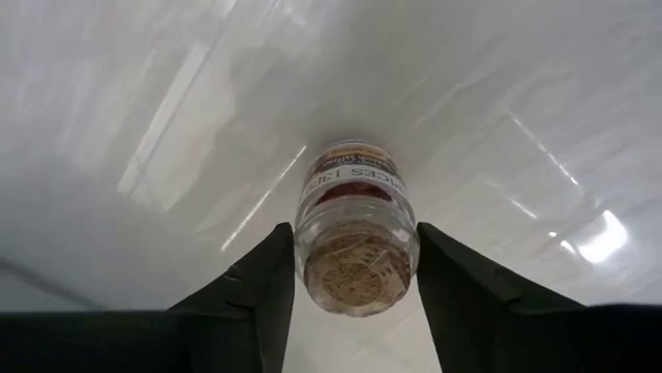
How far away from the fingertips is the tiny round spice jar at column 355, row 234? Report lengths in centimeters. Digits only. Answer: 2.7
